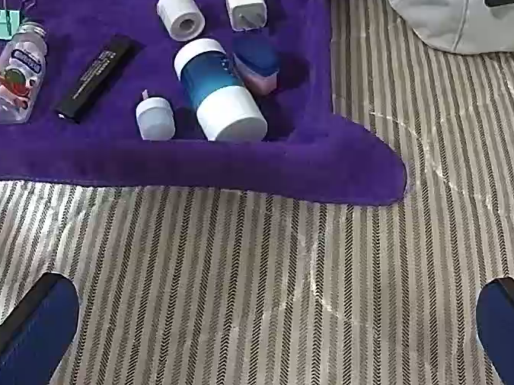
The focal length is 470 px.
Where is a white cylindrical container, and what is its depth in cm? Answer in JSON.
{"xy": [228, 115], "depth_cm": 26.6}
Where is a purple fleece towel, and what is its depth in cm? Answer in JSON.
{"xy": [317, 156], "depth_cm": 25.3}
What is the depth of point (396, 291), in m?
0.24
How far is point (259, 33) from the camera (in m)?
0.35
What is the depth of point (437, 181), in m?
0.28
